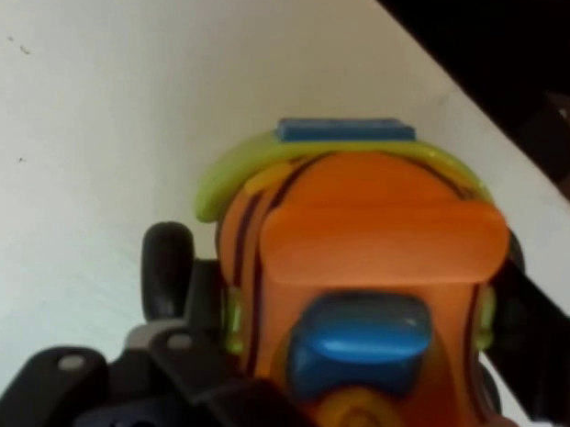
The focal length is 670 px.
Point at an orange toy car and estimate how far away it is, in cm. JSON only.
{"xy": [346, 308], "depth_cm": 13.7}
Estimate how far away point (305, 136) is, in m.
0.162
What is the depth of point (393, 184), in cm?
14.3
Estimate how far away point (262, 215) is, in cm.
14.4
